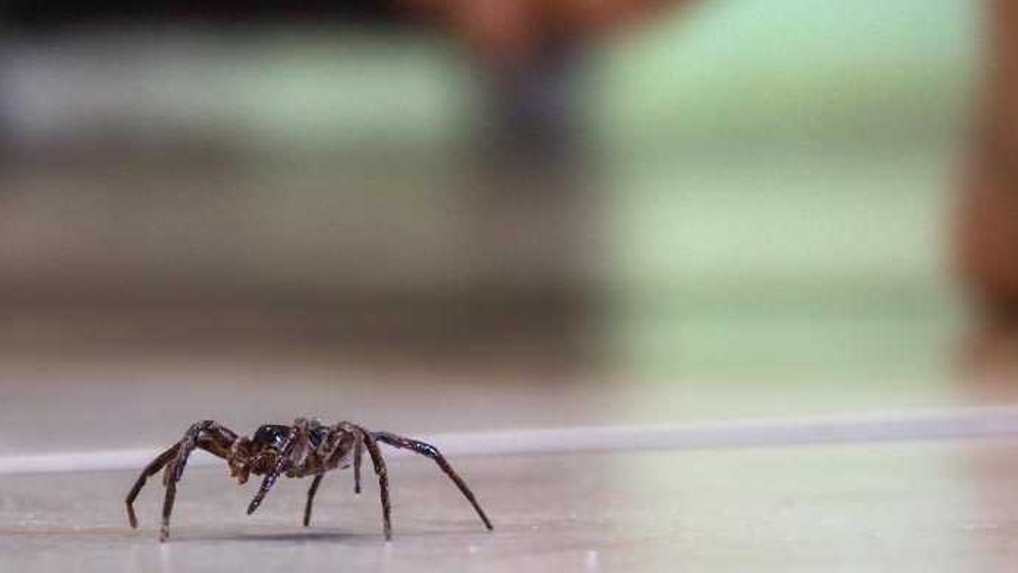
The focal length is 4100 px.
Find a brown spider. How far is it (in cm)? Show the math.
Position in the image: (289, 460)
Opposite edges: (142, 468), (447, 460)
Apparent size = sqrt((447 - 142)^2 + (468 - 460)^2) = 305 px
Physical size: about 2.8 cm
Depth = focal length * physical size / apparent size = 4100 * 2.8 / 305 = 37.6 cm
